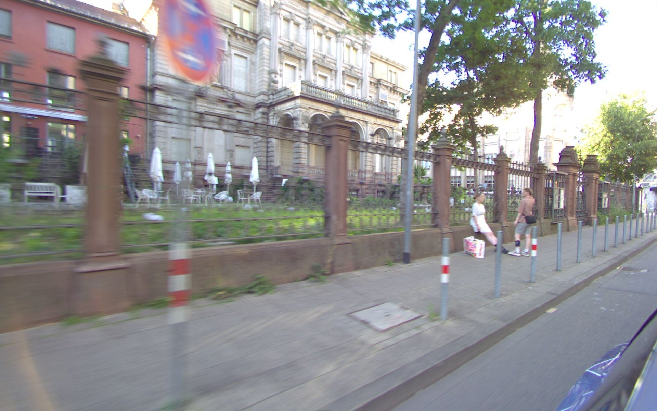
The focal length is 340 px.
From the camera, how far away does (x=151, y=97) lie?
149 inches

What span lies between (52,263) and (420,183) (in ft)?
20.9

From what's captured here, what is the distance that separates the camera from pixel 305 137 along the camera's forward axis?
5.36m

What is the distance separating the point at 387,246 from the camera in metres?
6.51

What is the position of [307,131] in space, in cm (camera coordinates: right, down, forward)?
(-26, -107, 537)

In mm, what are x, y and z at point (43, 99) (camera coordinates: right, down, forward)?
(-2694, -945, 3267)

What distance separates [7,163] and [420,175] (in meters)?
7.98

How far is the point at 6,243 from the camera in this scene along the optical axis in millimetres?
3996

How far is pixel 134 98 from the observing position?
12.2 feet

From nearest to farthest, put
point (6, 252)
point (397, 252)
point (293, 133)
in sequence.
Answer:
point (6, 252) → point (293, 133) → point (397, 252)

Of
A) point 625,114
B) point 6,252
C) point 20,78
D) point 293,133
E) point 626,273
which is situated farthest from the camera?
point 625,114

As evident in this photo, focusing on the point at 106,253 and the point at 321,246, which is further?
the point at 321,246

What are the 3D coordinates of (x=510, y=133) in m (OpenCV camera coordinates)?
(32.31, -11.38, 58.85)

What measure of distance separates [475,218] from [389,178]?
356cm

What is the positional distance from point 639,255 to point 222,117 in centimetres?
1197

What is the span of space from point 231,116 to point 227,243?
1.83 meters

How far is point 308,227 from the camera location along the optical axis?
6.44 metres

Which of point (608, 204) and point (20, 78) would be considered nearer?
point (20, 78)

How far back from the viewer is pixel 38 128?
19.4 meters

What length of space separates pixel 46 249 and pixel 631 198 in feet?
108

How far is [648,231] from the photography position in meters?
15.5

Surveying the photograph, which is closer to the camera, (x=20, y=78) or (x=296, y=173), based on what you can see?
(x=20, y=78)

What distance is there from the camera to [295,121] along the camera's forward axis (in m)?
5.22
